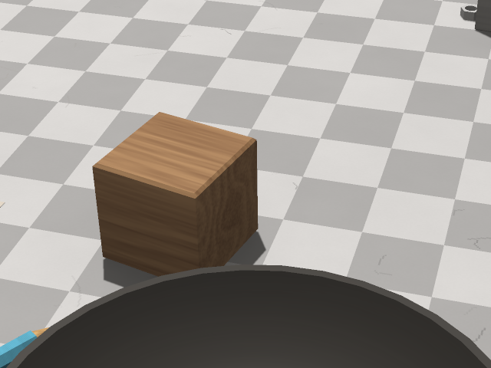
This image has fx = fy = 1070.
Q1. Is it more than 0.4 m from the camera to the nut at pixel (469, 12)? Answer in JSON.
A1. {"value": true}

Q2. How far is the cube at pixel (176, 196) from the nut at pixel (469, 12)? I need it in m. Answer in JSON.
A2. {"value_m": 0.270}

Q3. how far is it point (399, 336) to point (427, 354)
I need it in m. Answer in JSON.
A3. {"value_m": 0.011}

